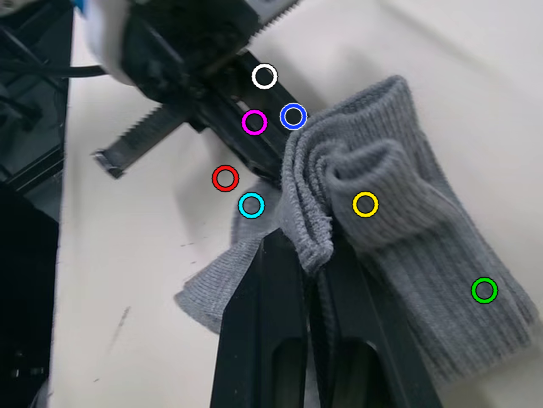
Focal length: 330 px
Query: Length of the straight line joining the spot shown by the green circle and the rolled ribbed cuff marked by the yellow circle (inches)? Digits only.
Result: 1.3
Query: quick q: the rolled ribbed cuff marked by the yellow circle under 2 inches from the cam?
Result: No
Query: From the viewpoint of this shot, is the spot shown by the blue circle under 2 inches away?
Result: No
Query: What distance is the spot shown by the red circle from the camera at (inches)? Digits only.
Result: 8.0
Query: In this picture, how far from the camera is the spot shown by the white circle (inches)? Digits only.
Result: 5.5
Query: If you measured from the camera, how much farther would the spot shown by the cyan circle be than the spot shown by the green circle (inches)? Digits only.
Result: 2.4
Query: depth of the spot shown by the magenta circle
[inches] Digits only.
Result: 5.4
